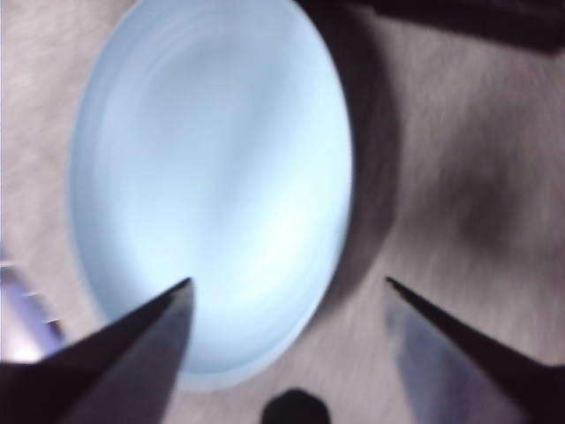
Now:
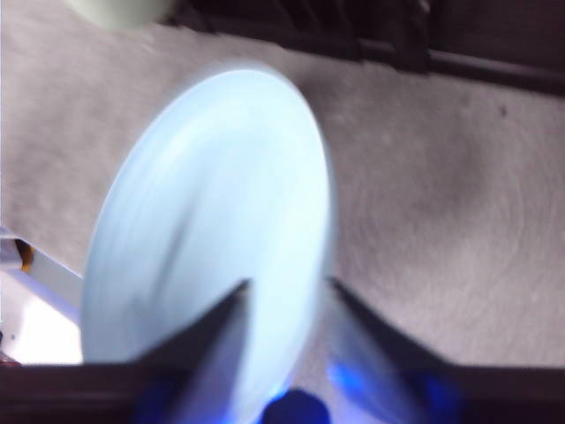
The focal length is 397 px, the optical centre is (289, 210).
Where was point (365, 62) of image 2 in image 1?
[542, 50]
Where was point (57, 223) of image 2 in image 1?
[47, 246]
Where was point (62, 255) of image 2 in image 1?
[51, 290]
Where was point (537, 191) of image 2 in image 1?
out of view
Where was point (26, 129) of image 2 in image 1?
[18, 116]
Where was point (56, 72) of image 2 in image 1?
[49, 42]
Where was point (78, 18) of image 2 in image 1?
out of view
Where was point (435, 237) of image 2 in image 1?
out of view
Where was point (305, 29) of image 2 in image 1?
out of view
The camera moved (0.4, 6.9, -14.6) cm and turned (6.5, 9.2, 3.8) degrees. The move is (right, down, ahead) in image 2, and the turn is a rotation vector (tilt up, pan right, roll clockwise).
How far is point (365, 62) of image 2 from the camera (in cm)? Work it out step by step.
Match in image 1: (542, 50)
Lens distortion: small
Corrected for the turn = (542, 50) rotated by (-6.5, -9.2, -3.8) degrees = (445, 98)
Disparity in x = 445 - 365 = 80 px
Pixels from centre = 445 - 289 = 156 px
Depth = (focal length * move right - pixels from centre * move ahead) / disparity = (397 * 0.4 - 156 * (-14.6)) / 80 = (158.8 - (-2277.6)) / 80 = 2436.4 / 80 = 30.5 cm
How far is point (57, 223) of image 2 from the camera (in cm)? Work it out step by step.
Match in image 1: (47, 246)
Lens distortion: small
Corrected for the turn = (47, 246) rotated by (-6.5, -9.2, -3.8) degrees = (-52, 320)
Disparity in x = -52 - 57 = -109 px
Pixels from centre = -52 - 289 = -341 px
Depth = (focal length * move right - pixels from centre * move ahead) / disparity = (397 * 0.4 - (-341) * (-14.6)) / (-109) = (158.8 - 4978.6) / (-109) = -4819.8 / (-109) = 44.2 cm
